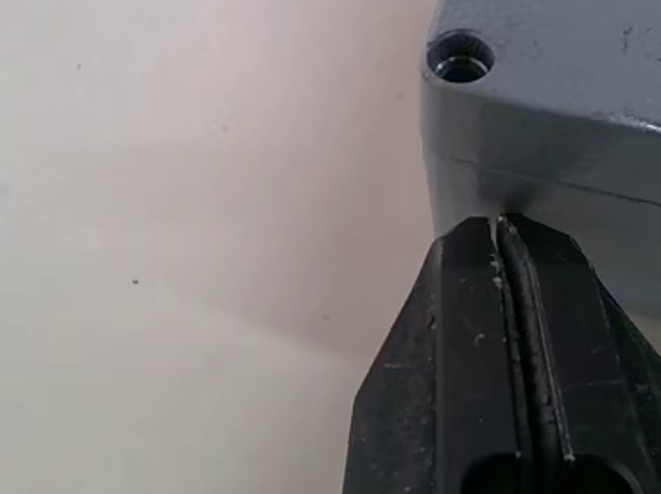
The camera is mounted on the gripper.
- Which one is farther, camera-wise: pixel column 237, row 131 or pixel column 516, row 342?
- I think pixel column 237, row 131.
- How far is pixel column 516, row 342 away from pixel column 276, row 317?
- It's about 66 millimetres.
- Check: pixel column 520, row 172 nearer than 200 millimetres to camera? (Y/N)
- Y
